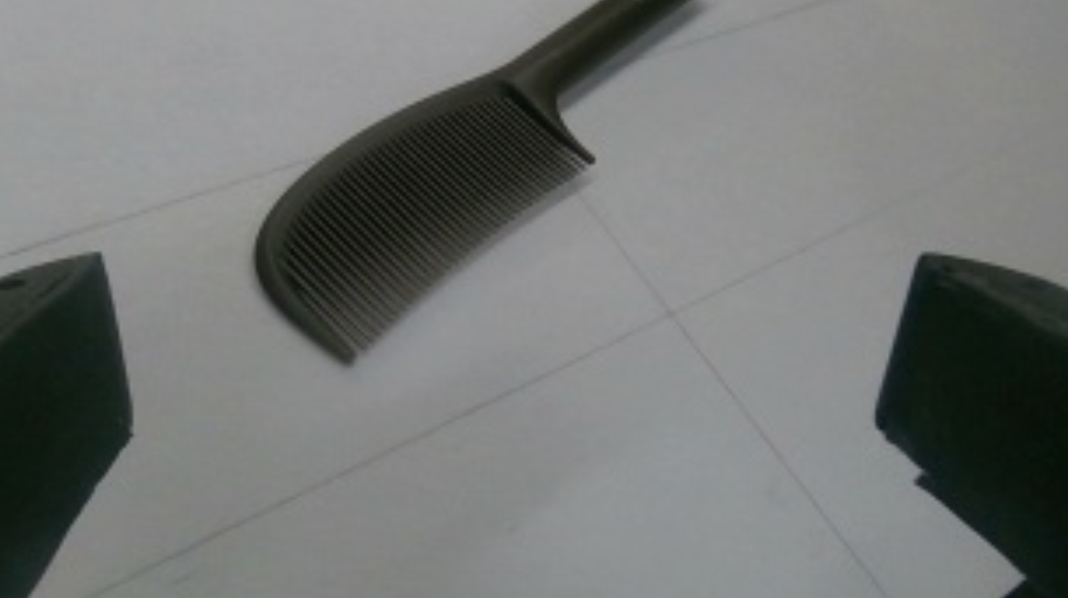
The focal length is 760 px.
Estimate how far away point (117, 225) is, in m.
0.208
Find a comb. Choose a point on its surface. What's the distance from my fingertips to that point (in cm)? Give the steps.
Where the fingertips would meet: at (489, 317), depth ≈ 10.8 cm
Comb: at (407, 201), depth ≈ 22.1 cm
Forward = object depth - fingertip depth = 22.1 - 10.8 = 11.3 cm
Right of the fingertips ≈ -1.9 cm
Down from the fingertips ≈ -3.9 cm
Distance = √(forward² + right² + down²) = √(11.3² + (-1.9)² + (-3.9)²) = 12.1 cm
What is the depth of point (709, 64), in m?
0.280
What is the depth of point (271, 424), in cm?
18.8
